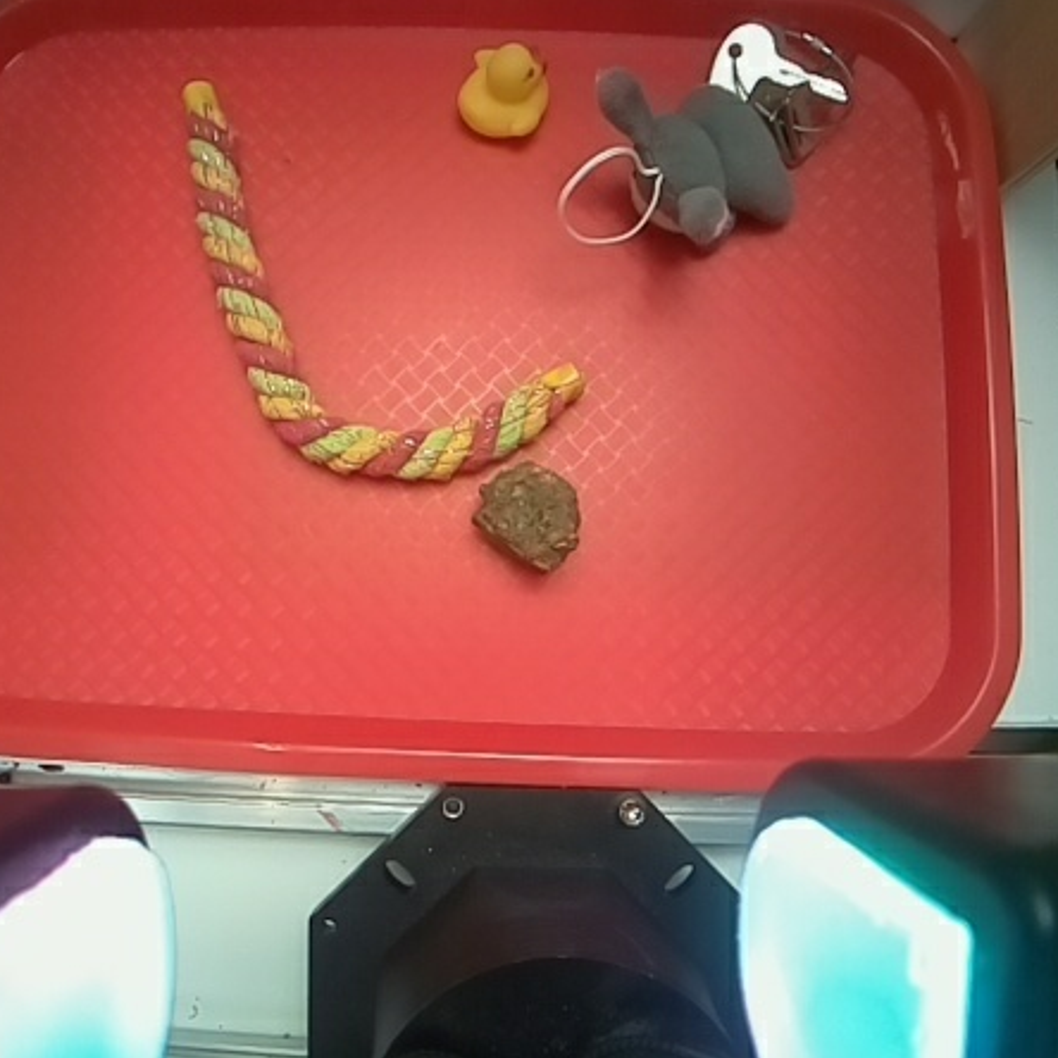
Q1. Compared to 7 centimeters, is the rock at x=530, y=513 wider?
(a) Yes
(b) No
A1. (b) No

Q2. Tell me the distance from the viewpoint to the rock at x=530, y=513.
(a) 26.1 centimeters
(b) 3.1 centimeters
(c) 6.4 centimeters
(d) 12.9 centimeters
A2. (a) 26.1 centimeters

